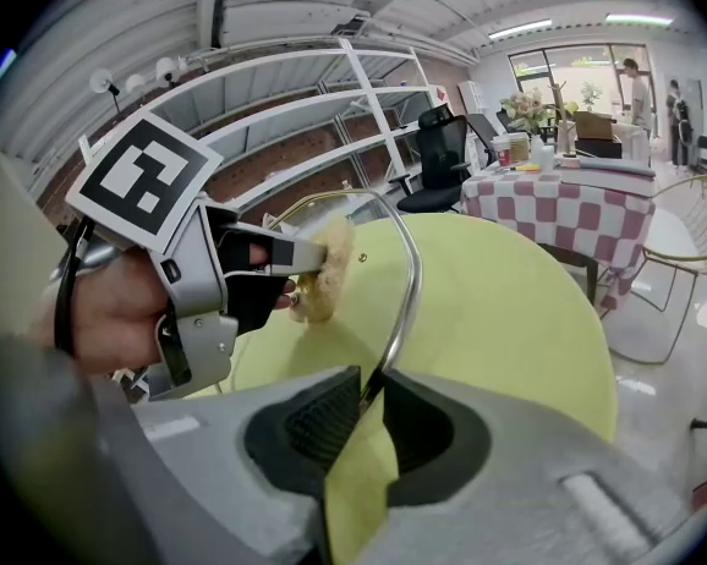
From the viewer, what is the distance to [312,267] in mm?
157

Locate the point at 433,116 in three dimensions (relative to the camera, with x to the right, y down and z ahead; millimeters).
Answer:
(669, -1447, 1161)

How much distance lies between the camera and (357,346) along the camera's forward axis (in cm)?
18.0

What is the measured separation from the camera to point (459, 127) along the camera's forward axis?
1051 mm

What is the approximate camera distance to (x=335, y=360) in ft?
0.589

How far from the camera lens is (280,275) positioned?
0.442 feet

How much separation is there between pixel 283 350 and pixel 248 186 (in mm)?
1766

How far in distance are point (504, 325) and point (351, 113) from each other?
2.499 metres

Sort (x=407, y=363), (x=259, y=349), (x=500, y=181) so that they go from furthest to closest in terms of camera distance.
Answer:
1. (x=500, y=181)
2. (x=259, y=349)
3. (x=407, y=363)

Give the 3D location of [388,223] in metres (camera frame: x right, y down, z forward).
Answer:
(0.074, -0.128, 0.378)

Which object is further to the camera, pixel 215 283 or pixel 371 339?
pixel 371 339

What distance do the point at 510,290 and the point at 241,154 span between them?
1951 millimetres

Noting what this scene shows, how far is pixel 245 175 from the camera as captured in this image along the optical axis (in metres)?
1.392

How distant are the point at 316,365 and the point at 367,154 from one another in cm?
239.9

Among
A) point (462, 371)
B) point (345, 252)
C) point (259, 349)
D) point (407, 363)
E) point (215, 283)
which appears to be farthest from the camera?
point (259, 349)

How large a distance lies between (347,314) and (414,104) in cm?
284.1

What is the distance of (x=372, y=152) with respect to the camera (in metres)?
1.962

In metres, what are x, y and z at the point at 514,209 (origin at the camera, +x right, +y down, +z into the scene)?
(0.528, -0.239, 0.451)

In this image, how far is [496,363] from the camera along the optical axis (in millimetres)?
102

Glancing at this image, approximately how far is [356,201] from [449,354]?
1456 millimetres

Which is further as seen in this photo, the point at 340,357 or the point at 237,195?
the point at 237,195

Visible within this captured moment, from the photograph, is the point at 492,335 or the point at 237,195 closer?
the point at 492,335

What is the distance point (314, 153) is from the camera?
1.658 metres
